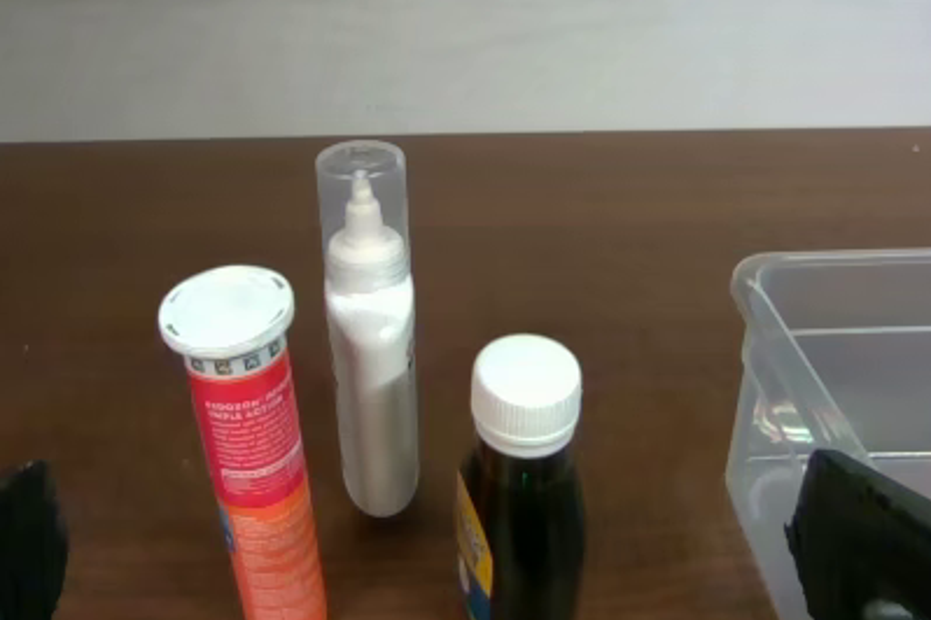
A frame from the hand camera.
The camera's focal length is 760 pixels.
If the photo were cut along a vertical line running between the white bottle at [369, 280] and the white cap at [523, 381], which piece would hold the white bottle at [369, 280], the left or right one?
Left.

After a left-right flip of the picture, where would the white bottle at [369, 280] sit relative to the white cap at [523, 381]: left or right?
Right.

